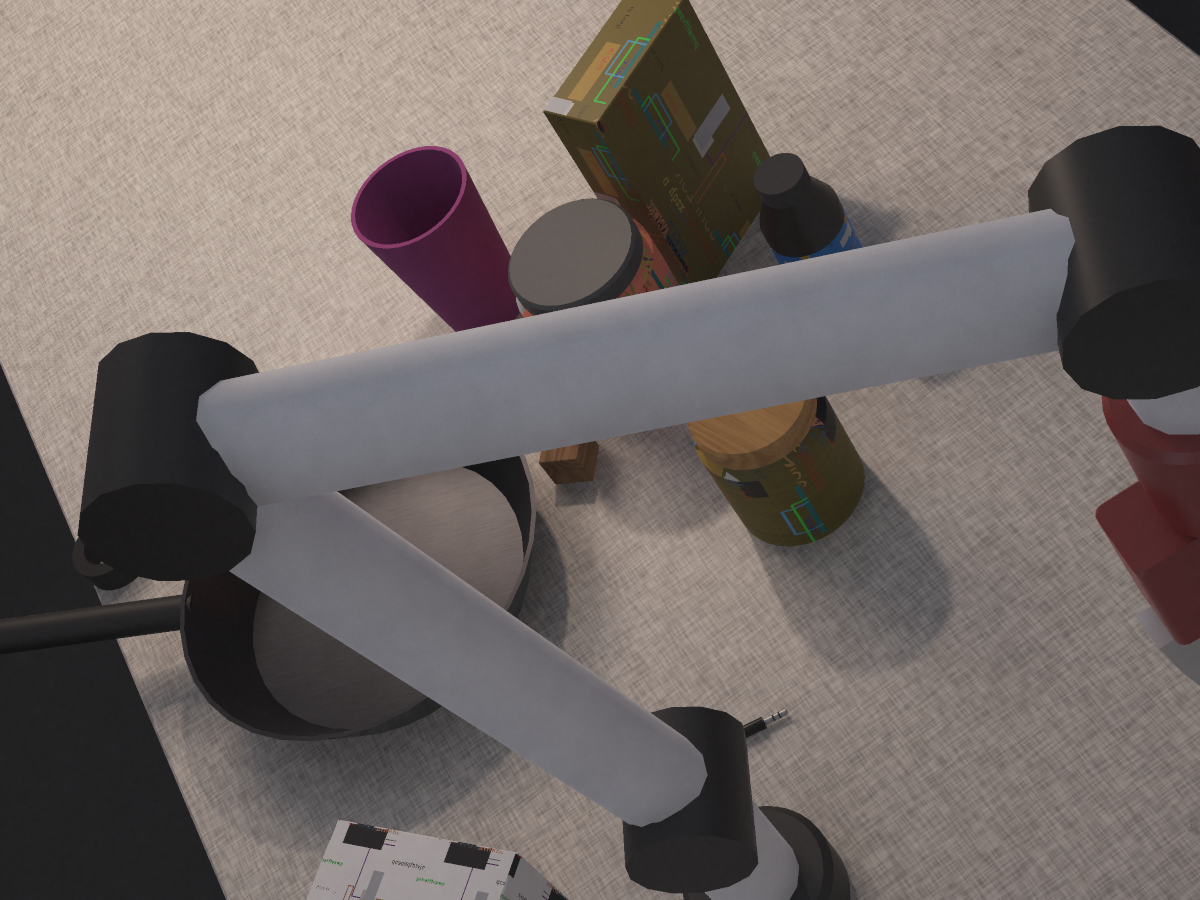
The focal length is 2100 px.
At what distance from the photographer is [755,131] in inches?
51.51

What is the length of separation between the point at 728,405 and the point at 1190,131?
0.642 metres

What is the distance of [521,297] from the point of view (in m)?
1.209

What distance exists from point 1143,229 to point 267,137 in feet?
3.388

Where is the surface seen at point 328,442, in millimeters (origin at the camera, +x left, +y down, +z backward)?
(92, -3, -710)

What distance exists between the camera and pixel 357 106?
1.557 meters

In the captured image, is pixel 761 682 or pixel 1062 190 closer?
pixel 1062 190

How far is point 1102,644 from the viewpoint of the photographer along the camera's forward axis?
1077 mm

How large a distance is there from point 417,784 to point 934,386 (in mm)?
374

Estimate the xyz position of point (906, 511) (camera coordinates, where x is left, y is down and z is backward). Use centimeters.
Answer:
(-17.1, 3.4, -116.9)

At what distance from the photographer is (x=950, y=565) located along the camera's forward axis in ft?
3.736

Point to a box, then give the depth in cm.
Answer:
(664, 134), 123.9 cm

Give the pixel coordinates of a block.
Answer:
[570,463]

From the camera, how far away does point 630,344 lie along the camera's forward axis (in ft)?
2.264

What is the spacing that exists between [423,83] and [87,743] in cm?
115.6

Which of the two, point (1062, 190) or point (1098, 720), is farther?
point (1098, 720)

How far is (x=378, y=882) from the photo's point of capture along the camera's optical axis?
107.2 centimetres

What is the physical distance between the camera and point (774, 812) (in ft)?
3.478

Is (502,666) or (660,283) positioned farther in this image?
(660,283)
